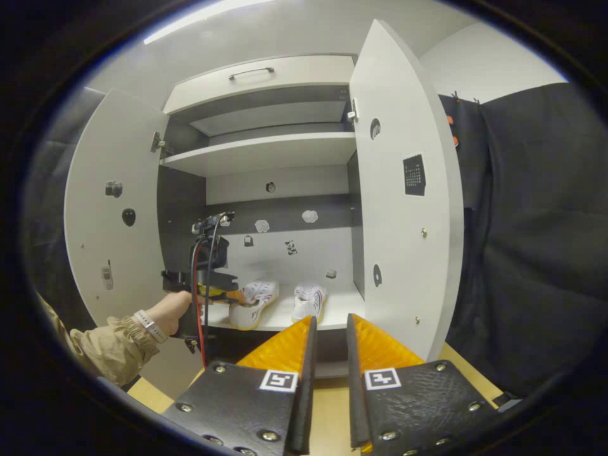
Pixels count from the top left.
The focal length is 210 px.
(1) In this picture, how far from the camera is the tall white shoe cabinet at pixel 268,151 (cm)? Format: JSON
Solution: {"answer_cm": 48.0}
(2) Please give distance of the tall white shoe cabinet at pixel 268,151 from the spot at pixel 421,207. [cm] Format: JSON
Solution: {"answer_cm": 42.6}
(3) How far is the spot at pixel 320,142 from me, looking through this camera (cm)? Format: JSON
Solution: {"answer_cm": 43.6}
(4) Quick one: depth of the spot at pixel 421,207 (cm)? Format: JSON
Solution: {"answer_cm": 15.9}
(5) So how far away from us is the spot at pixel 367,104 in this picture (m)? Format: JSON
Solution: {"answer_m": 0.267}
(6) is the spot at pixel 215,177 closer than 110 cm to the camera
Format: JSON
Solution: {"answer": true}
